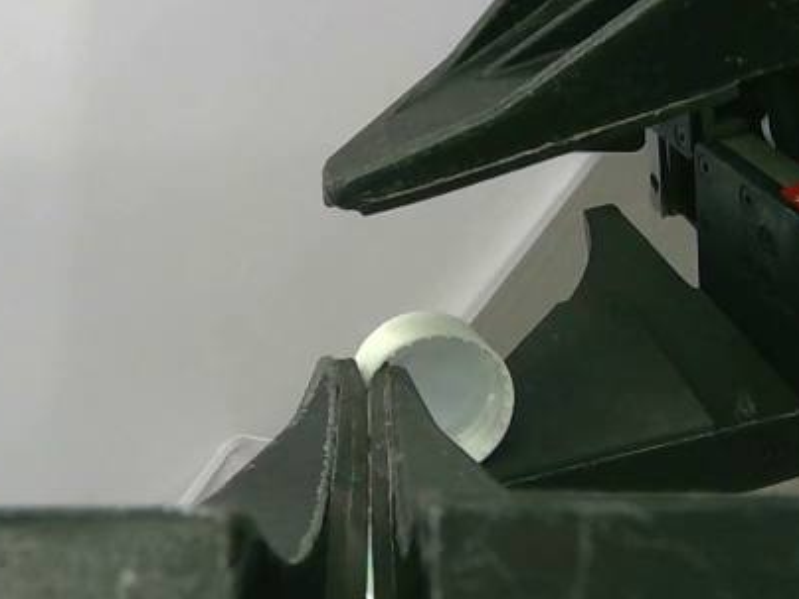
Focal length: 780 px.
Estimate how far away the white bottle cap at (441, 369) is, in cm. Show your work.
True size ~ 3.1 cm
Endpoints: (381, 327), (510, 419)
Apparent size = sqrt((510 - 381)**2 + (419 - 327)**2) = 158 px
Depth = focal length * true size / apparent size = 780 * 3.1 / 158 = 15.3 cm
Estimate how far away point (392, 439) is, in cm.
10.3
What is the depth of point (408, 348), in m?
0.146
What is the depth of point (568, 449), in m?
0.151
